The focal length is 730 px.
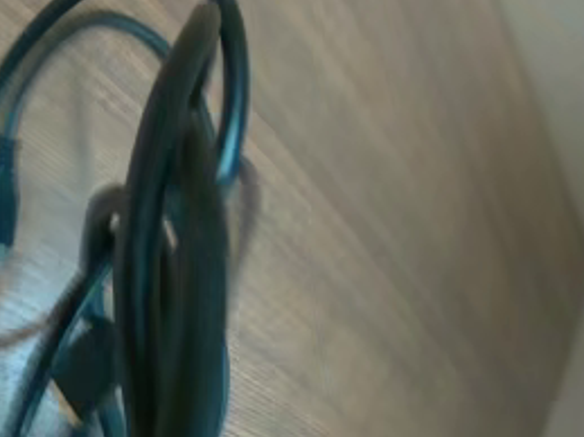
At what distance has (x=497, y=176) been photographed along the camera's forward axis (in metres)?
0.662

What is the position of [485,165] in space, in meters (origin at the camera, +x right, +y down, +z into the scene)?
(0.155, -0.043, 0.635)

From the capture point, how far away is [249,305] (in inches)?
15.61

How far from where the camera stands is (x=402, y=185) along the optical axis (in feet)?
1.710

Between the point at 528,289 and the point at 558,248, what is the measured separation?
80 millimetres

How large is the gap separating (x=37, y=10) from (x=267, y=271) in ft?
0.647

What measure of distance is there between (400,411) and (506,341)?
216 mm

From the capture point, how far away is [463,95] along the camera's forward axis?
0.575 meters

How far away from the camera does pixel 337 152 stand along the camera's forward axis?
44.5 centimetres

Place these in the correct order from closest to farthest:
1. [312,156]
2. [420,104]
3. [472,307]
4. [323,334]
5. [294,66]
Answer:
1. [294,66]
2. [312,156]
3. [323,334]
4. [420,104]
5. [472,307]

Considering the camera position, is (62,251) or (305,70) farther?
(305,70)

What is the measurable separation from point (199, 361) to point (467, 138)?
21.03 inches

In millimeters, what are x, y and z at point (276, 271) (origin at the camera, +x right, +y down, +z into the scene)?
(-10, 30, 412)

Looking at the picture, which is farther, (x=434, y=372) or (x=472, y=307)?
(x=472, y=307)

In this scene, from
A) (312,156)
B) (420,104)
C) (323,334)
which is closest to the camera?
(312,156)

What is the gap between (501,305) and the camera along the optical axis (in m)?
0.725

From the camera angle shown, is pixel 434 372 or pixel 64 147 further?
pixel 434 372

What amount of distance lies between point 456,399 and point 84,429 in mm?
437

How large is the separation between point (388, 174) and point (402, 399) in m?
0.187

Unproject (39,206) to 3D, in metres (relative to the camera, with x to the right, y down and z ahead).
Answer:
(-0.098, -0.005, 0.273)

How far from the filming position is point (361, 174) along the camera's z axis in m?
0.472

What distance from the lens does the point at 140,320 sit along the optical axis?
0.325 feet

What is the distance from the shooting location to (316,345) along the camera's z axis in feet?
1.516
